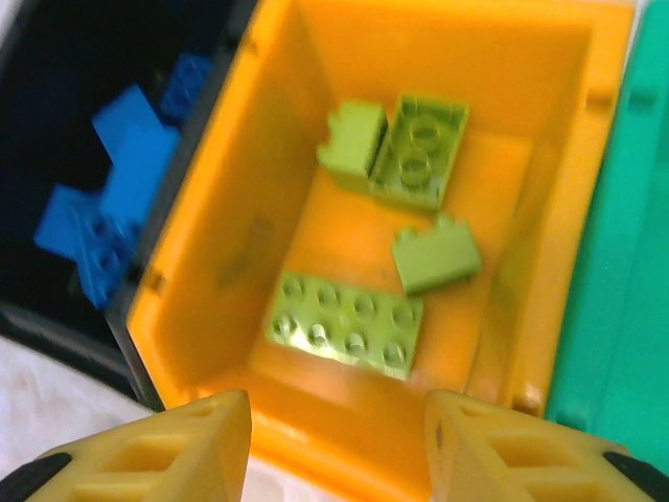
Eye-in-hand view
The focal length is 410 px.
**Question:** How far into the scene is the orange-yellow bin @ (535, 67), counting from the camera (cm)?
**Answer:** 14.9 centimeters.

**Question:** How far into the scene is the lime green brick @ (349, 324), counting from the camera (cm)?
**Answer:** 17.2 centimeters.

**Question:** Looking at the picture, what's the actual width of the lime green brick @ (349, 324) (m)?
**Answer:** 0.031 meters.

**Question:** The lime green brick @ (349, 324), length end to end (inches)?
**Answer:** 2.5 inches.

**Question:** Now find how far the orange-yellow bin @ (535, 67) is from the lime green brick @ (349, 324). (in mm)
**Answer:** 121 millimeters.

